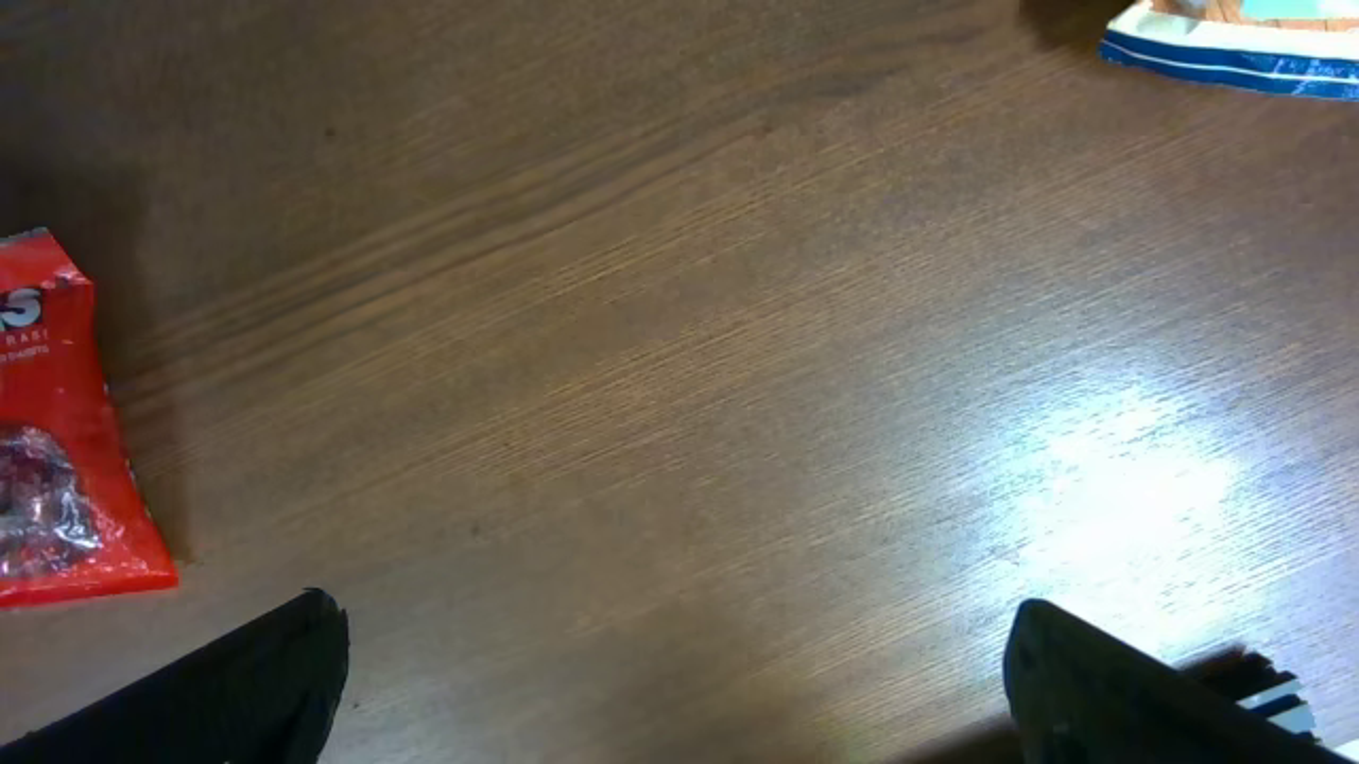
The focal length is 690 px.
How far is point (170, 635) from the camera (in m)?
0.331
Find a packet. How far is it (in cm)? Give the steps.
Location: (81, 550)
Edge pixels: (88, 281), (88, 595)
Apparent size = 595 - 281 = 314 px
Physical size ≈ 14.7 cm
Distance from the camera = focal length * physical size / apparent size = 690 * 14.7 / 314 = 32.3 cm
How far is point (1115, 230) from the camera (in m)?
0.305
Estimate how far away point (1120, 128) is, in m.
0.300
